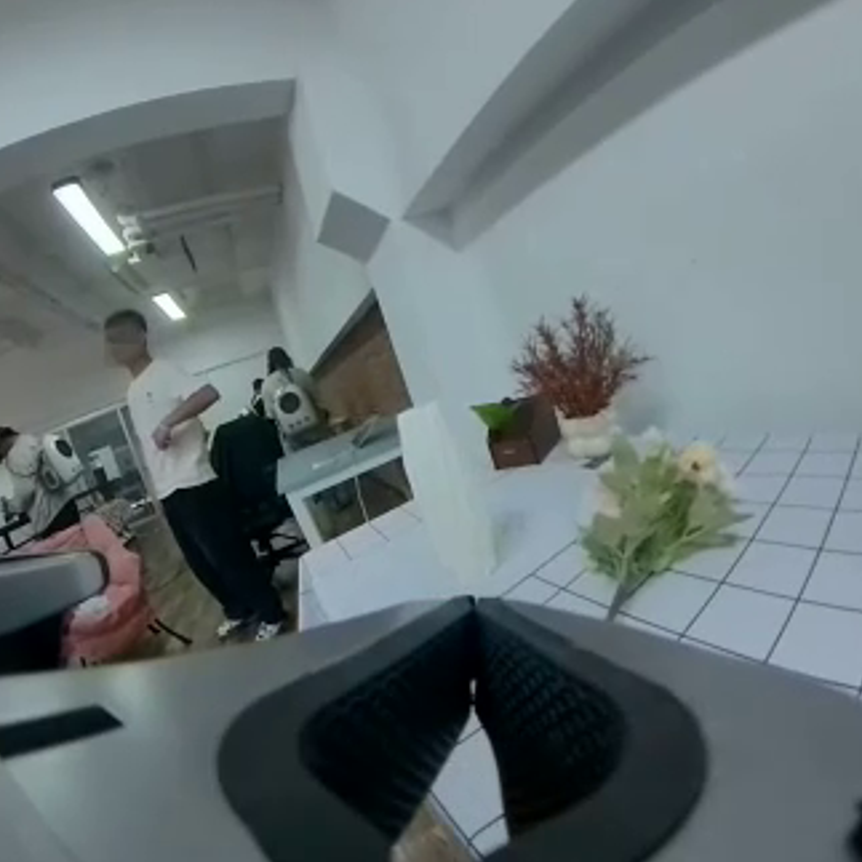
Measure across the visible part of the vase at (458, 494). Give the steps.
Real size ≈ 7.2 cm
Edges: (420, 509), (480, 486)
Size in pixels = √((480 - 420)² + (509 - 486)²) = 64 px
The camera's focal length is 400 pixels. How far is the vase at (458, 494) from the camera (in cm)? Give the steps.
Depth = focal length · real size / size in pixels = 400 · 7.2 / 64 = 45.0 cm
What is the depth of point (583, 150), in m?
0.727
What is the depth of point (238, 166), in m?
2.722
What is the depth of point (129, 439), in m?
4.953
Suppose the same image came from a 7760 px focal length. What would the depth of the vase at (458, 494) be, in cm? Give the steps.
Depth = focal length · real size / size in pixels = 7760 · 7.2 / 64 = 873.0 cm
